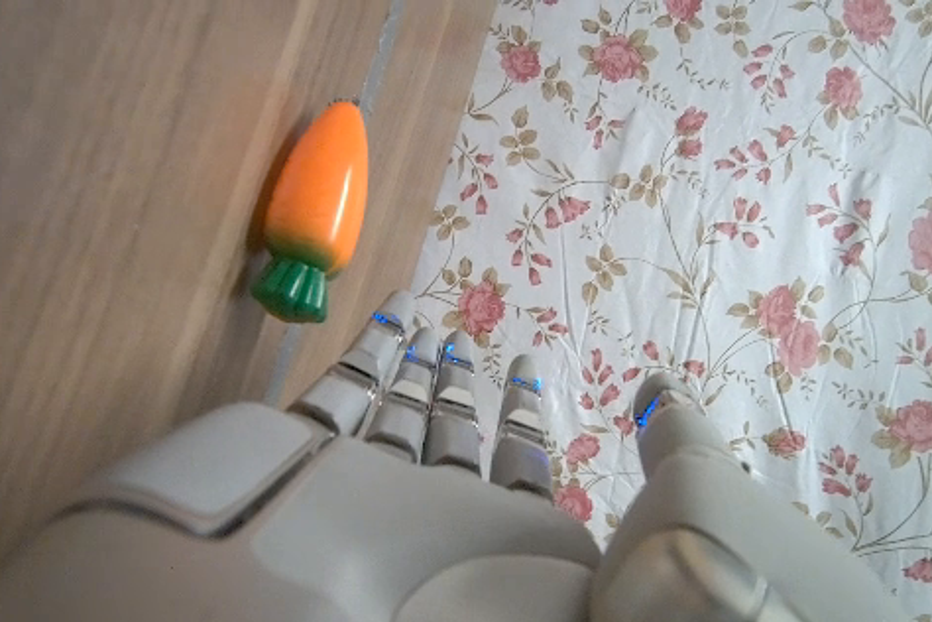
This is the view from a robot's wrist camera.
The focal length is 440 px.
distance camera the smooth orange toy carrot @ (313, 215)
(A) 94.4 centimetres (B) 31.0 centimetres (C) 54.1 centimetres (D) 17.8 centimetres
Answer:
D
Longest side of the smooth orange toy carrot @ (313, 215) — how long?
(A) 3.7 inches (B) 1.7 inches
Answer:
A
